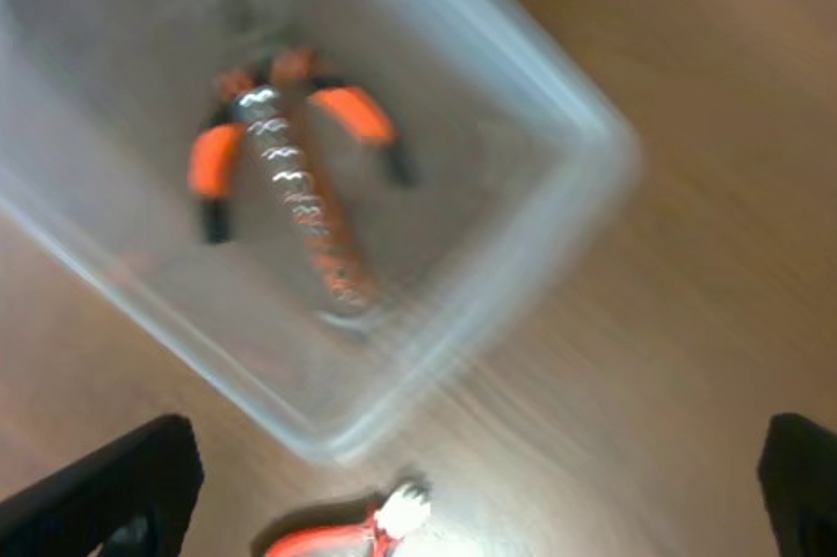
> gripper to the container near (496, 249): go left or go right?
right
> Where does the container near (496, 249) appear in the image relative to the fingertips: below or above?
above
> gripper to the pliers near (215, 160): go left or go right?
left
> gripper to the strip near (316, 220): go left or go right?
left
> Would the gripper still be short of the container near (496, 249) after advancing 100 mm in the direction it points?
yes
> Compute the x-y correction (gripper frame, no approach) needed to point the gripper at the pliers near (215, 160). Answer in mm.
left: 140, then down: 27
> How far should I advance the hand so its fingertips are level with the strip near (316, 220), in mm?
229
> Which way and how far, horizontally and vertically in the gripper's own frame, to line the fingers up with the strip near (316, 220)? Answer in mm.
left: 88, then down: 61
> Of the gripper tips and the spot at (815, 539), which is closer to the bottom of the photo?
the spot at (815, 539)
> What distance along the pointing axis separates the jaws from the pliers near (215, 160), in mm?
231
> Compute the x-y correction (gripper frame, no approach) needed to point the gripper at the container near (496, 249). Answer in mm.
right: 12, then down: 79
